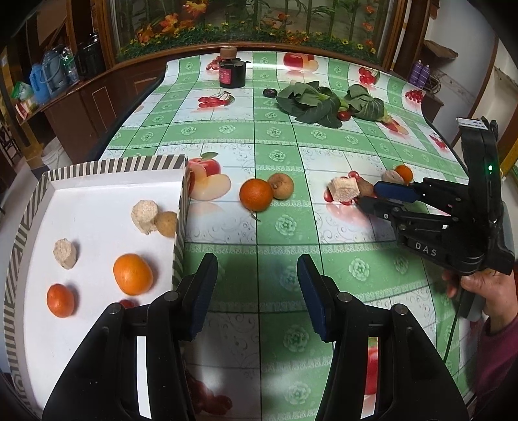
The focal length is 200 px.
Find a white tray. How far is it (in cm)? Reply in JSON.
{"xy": [96, 208], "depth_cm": 17.3}
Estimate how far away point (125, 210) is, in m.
0.179
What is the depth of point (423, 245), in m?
0.113
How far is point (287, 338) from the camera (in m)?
0.131
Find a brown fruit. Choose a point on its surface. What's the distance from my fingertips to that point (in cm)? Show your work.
Where the fingertips would meet: pixel (256, 263), depth ≈ 13.1 cm
Brown fruit: pixel (281, 183), depth ≈ 18.8 cm
Ahead = object depth - fingertip depth = 18.8 - 13.1 = 5.7 cm
Right of the fingertips ≈ 2.4 cm
Down from the fingertips ≈ -6.2 cm
Total distance = sqrt(ahead^2 + right^2 + down^2) = sqrt(5.7^2 + 2.4^2 + (-6.2)^2) = 8.8 cm
